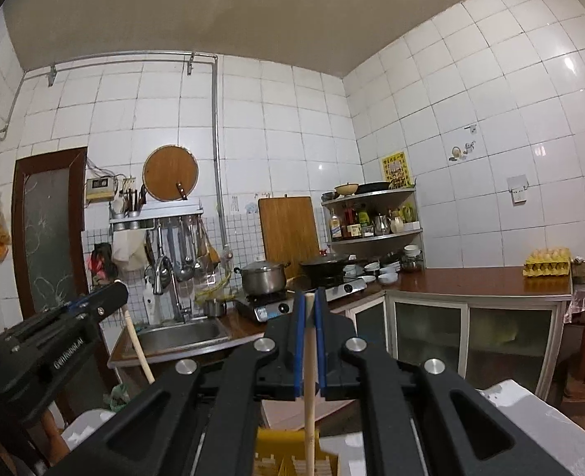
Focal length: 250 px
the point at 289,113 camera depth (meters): 1.94
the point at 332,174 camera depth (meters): 2.10
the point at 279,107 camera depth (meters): 1.89
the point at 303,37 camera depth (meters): 1.60
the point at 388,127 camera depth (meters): 1.93
